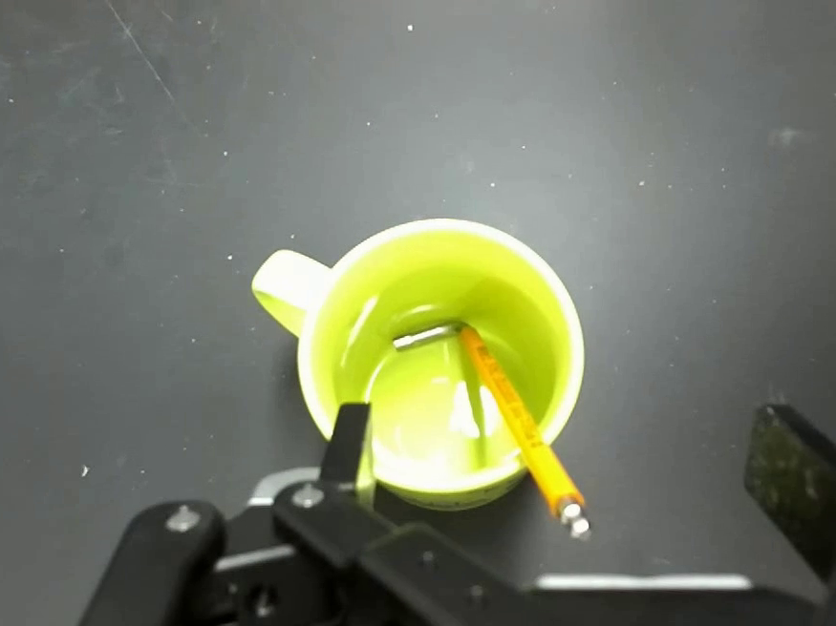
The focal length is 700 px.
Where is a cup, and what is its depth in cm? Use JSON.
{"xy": [441, 270], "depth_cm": 24.8}
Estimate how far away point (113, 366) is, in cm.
31.8
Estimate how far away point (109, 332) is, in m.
0.32
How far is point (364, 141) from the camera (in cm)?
34.4
